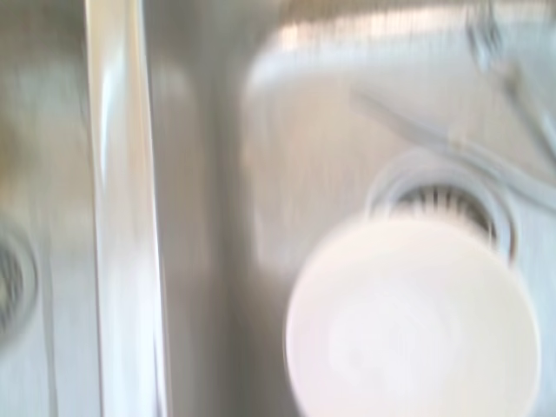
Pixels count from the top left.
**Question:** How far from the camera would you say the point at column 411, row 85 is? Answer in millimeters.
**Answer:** 446 mm

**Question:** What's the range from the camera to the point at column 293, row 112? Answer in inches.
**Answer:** 17.7 in

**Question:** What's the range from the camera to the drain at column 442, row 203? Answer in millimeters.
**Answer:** 432 mm

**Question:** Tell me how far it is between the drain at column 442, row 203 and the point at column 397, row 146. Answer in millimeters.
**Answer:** 61 mm

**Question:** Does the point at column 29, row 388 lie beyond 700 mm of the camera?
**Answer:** no

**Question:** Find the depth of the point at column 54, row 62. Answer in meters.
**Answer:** 0.460 m

